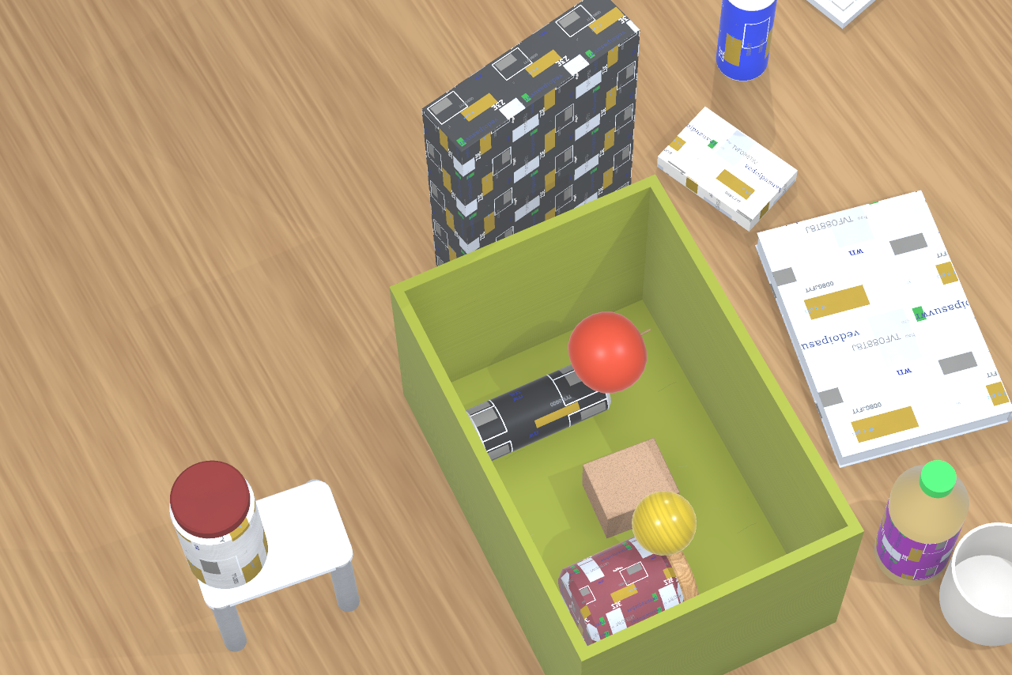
<question>Camera distance of the box at (726,168) (feet)?</question>
<answer>Approx. 8 feet</answer>
<question>distance camera the bottle at (921,523)
Give it in feet.</question>
<answer>Approx. 7 feet</answer>
<question>Estimate depth: the book at (882,329). Give it in feet.</question>
<answer>Approx. 7 feet</answer>
<question>Does the surface at (621,345) sit beyond the 3 feet mark from the camera? Write 1 for yes and 0 for no.</question>
<answer>1</answer>
<question>Say which is nearer to the lens: the surface at (925,549) or the surface at (8,123).</question>
<answer>The surface at (925,549)</answer>
